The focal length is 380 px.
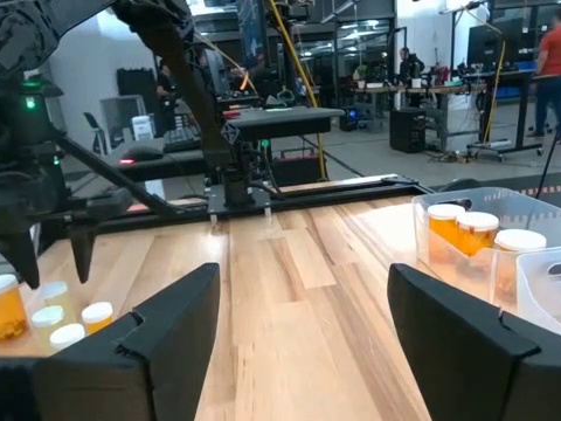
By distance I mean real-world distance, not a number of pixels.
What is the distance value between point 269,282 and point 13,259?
29.3 cm

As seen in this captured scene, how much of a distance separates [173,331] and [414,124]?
4775mm

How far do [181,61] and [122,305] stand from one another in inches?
14.65

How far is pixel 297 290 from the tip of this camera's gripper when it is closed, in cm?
37.9

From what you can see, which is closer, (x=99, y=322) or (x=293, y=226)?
(x=99, y=322)

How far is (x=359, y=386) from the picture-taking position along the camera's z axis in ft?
1.062

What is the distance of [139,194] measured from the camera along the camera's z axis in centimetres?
73.8

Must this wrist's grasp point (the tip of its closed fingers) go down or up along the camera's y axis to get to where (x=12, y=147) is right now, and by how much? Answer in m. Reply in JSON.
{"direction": "up", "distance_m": 0.079}

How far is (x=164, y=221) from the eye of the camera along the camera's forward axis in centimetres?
74.8

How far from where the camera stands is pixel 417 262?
524mm

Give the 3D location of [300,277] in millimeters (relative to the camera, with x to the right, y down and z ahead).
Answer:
(27, 91, 510)

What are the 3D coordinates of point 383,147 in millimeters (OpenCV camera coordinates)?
(1346, -814, 4927)

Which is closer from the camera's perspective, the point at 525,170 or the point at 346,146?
the point at 525,170

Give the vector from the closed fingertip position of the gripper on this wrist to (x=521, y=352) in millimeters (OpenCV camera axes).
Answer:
(30, 4, -49)

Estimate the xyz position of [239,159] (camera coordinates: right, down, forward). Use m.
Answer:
(-0.081, -0.099, 0.733)

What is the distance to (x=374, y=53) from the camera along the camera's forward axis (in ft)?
15.770

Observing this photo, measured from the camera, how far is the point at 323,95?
490.6 cm

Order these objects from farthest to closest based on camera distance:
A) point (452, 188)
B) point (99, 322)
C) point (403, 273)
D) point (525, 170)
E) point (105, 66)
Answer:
1. point (105, 66)
2. point (525, 170)
3. point (452, 188)
4. point (99, 322)
5. point (403, 273)

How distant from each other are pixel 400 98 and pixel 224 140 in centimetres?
444.3

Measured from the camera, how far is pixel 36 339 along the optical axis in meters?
0.418

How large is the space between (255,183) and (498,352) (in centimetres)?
76.7

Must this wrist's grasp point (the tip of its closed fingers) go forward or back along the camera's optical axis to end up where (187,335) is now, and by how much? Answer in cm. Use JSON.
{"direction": "back", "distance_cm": 3.5}

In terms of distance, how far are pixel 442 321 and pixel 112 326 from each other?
0.065 metres

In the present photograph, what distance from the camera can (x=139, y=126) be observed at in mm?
3217

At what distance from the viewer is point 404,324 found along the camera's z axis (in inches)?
3.75

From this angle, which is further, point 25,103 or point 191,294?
point 25,103

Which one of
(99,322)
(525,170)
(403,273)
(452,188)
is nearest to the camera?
(403,273)
